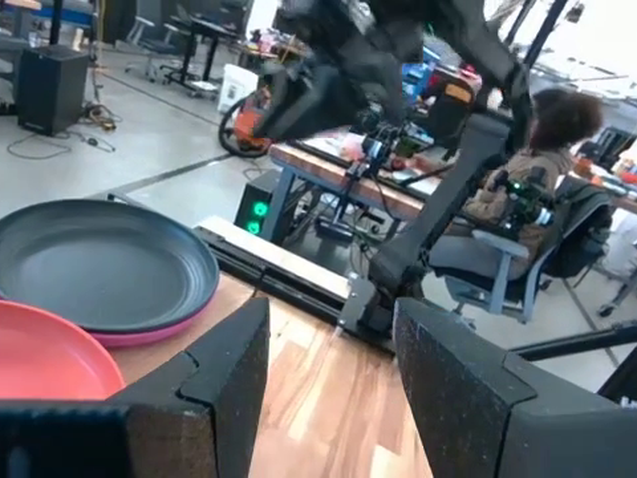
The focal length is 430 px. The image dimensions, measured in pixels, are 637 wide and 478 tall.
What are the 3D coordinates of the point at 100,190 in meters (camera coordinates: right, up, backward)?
(-1.403, 0.311, -2.693)

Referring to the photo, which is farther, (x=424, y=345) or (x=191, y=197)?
(x=191, y=197)

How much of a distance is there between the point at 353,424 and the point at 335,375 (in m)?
0.09

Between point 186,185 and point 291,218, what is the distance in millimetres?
1203

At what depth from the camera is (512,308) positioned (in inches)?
81.53

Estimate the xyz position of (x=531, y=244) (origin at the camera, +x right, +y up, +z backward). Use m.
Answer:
(0.922, -0.026, -1.897)

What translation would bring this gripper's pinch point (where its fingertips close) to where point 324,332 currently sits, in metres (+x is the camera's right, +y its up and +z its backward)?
(0.005, -0.137, -0.610)

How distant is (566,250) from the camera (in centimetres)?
197.0

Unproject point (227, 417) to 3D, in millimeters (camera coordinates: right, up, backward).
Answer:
(-13, -26, -62)

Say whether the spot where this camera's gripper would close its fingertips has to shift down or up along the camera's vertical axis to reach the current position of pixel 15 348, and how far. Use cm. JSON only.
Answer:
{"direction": "down", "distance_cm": 5.4}

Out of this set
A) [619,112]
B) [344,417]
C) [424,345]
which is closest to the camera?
[424,345]

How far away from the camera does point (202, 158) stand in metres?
3.89

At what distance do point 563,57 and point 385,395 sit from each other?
5343mm

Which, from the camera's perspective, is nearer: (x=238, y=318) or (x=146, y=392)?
(x=146, y=392)

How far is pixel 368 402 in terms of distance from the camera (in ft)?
2.00

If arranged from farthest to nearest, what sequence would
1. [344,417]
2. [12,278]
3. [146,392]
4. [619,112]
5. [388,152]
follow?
[619,112]
[388,152]
[344,417]
[12,278]
[146,392]

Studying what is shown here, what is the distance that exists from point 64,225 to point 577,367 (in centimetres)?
314.8

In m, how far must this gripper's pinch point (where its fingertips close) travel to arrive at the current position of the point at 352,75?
0.30

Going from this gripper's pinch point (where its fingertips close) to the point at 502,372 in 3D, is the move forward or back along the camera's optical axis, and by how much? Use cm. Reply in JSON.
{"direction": "back", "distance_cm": 4.1}

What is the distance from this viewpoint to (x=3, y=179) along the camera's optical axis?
2.41 m

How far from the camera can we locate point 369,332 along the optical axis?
2.414ft

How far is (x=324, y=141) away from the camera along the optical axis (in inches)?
81.85

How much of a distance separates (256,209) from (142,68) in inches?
176.00

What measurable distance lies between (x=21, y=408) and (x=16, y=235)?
0.40 metres

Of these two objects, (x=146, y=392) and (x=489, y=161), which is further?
(x=489, y=161)

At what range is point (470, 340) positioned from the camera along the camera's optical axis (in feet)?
0.27

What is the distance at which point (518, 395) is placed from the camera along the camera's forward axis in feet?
0.20
